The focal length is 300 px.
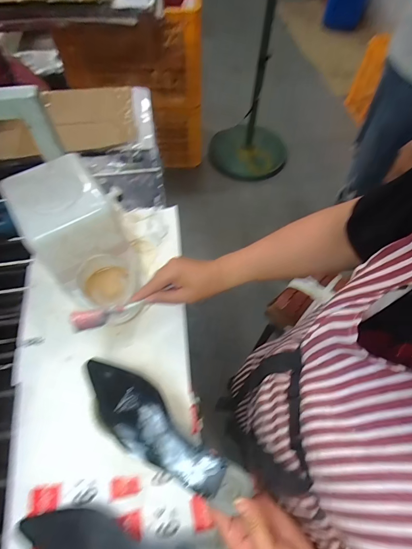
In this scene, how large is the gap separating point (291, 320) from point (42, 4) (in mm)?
1390

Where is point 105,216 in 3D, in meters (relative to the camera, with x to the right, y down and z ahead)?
(-0.155, -0.089, 0.466)

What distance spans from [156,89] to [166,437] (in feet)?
5.28

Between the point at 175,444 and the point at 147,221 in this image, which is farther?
the point at 147,221

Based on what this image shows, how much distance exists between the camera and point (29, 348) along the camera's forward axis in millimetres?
509

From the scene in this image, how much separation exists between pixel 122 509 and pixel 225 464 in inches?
6.94

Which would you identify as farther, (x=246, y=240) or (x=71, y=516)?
(x=246, y=240)

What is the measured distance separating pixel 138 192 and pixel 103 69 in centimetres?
103.9

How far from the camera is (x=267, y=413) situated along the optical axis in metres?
0.35

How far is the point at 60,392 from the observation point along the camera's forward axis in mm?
473

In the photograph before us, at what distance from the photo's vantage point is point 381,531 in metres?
0.19

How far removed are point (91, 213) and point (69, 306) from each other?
18.5 cm

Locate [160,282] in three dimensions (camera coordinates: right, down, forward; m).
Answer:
(-0.062, 0.011, 0.419)

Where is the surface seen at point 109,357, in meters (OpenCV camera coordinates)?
(-0.162, 0.138, 0.509)

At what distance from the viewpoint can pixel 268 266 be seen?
42.4 cm

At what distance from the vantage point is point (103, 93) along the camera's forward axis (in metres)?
0.86

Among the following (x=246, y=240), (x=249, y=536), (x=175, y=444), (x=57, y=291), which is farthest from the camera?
(x=246, y=240)

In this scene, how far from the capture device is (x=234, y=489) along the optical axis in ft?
1.09

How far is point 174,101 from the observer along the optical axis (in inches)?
62.58

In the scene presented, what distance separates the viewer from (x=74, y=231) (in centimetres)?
45.0

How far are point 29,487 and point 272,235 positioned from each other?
0.48m

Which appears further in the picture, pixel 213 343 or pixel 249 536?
pixel 213 343

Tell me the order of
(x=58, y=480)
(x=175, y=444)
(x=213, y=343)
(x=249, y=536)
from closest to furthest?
1. (x=249, y=536)
2. (x=175, y=444)
3. (x=58, y=480)
4. (x=213, y=343)
